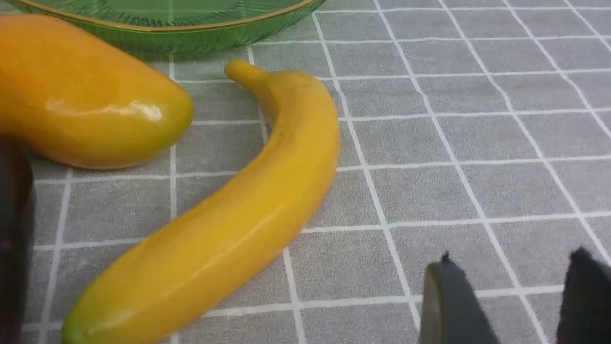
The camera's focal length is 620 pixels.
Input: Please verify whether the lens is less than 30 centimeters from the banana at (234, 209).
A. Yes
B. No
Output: A
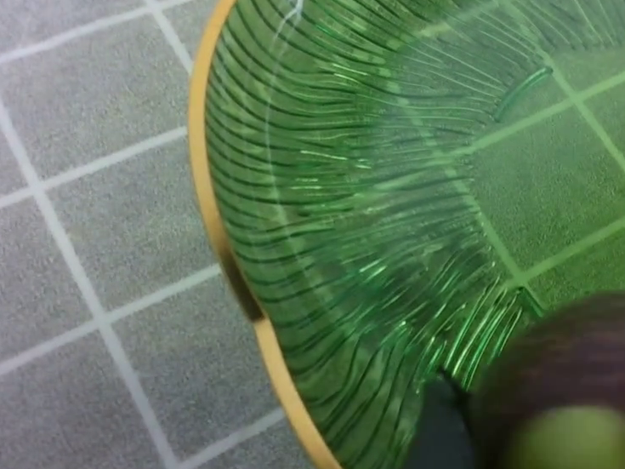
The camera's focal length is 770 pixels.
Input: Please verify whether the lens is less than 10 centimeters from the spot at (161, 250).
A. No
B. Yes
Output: A
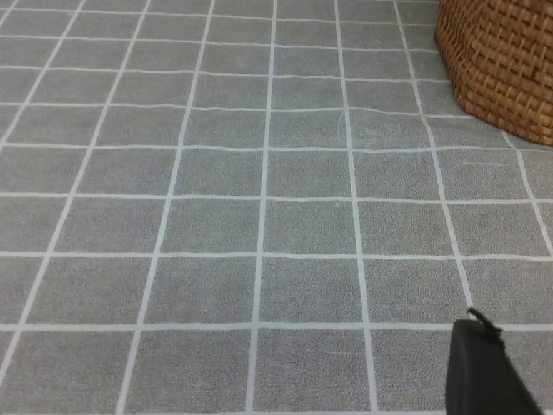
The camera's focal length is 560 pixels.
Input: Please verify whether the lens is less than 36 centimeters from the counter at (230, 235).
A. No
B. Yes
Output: B
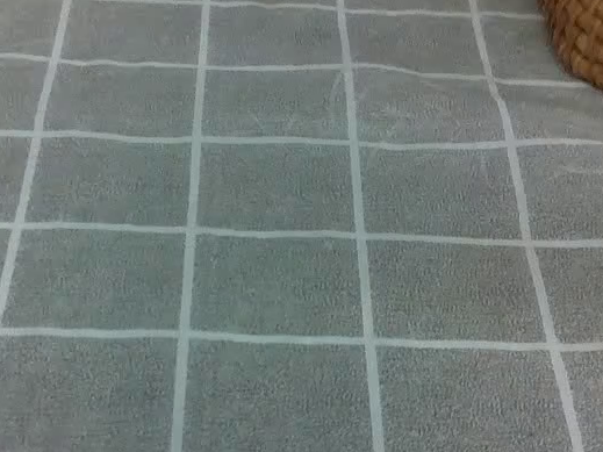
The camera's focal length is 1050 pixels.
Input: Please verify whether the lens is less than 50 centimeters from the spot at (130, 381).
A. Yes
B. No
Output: A
